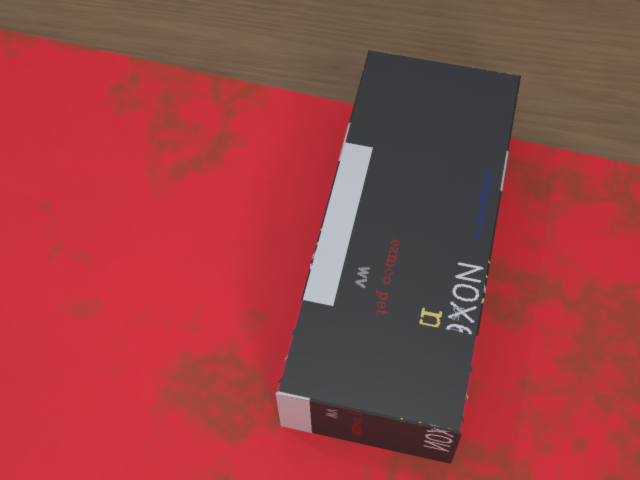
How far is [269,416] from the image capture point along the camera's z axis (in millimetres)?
375

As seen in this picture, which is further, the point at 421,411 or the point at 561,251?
the point at 561,251

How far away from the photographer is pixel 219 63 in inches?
18.40

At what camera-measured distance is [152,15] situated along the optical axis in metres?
0.484

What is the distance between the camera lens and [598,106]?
450 millimetres

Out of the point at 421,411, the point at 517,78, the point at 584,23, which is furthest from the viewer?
the point at 584,23

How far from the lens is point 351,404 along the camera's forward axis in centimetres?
33.7

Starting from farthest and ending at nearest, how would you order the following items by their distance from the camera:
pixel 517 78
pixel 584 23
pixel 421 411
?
pixel 584 23, pixel 517 78, pixel 421 411

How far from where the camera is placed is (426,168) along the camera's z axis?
0.386 m

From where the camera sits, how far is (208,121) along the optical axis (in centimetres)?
44.7

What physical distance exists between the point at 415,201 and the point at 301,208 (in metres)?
0.064

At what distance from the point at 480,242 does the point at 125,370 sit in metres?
0.152

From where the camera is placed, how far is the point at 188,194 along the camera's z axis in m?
0.427

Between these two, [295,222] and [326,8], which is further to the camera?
[326,8]

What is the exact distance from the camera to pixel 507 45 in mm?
470

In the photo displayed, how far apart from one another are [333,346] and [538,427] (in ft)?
0.298

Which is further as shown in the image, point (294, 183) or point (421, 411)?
point (294, 183)

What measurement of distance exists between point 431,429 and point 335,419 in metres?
0.037

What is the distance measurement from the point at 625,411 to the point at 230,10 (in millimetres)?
273

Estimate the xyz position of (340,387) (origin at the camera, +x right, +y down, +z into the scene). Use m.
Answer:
(0.007, 0.053, 0.340)

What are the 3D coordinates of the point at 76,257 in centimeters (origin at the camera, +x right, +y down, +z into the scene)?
(-10.6, 0.8, 41.2)

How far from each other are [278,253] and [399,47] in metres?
0.131

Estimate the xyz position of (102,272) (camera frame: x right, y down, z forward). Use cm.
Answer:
(-9.4, 1.4, 40.8)
